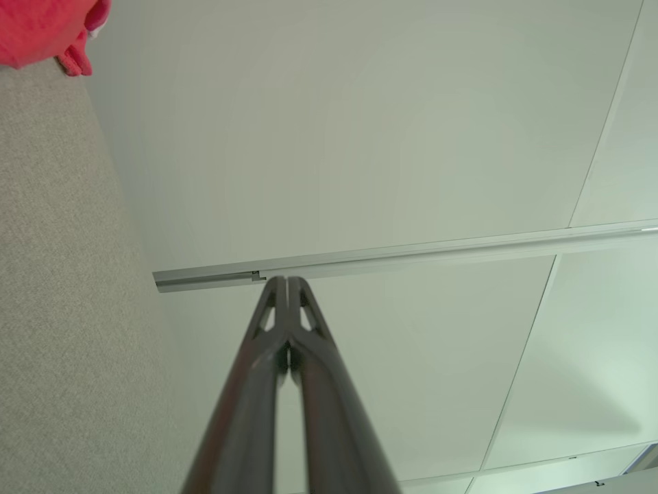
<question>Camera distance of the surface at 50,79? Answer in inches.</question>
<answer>roughly 9.1 in</answer>
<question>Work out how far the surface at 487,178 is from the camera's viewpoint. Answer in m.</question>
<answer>roughly 0.662 m</answer>
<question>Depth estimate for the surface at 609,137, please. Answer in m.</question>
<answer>roughly 0.646 m</answer>
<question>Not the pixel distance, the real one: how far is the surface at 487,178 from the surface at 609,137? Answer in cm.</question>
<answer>roughly 22.7 cm</answer>
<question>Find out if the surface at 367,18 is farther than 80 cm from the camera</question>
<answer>no</answer>
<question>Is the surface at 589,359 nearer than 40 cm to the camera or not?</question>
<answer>no</answer>
